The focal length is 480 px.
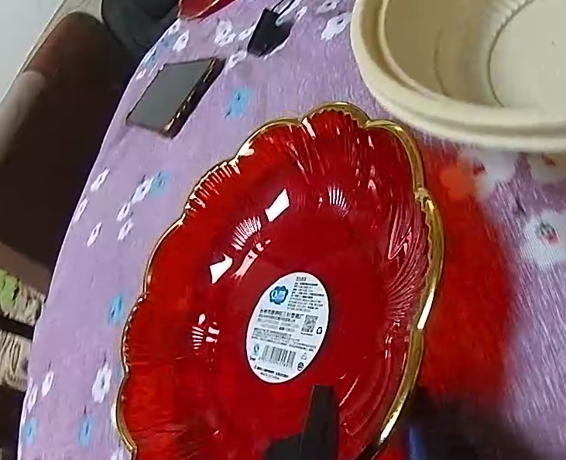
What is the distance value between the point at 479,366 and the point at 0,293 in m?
2.997

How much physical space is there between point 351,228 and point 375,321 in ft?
0.125

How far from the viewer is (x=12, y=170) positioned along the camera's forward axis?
122.8cm

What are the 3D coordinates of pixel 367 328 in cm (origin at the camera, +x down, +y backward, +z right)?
(3.2, -15.1, 2.7)

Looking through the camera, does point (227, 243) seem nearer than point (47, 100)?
Yes

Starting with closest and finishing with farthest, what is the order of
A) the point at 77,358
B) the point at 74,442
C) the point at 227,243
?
the point at 227,243, the point at 74,442, the point at 77,358

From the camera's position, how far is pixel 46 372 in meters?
0.341

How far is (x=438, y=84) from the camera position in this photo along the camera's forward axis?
0.487 feet

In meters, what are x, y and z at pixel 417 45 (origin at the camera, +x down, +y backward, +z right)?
(-0.066, -0.153, 0.045)

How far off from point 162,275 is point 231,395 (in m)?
0.067

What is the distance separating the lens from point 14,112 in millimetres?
1292

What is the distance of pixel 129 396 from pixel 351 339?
0.341 feet

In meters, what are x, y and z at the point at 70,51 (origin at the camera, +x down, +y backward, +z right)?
(-0.645, -1.511, -0.783)

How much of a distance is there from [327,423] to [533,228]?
8.0 centimetres

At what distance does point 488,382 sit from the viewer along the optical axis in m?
0.113

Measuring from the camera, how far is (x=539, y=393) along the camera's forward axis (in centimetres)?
10.2

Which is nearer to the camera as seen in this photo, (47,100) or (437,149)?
(437,149)

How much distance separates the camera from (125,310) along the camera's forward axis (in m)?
0.288

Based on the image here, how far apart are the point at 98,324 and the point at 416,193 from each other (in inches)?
9.94

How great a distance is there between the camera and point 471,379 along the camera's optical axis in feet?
0.385

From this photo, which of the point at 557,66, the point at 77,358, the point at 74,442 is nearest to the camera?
the point at 557,66

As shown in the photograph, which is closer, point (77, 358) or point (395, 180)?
point (395, 180)

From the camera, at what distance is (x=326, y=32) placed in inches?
10.83
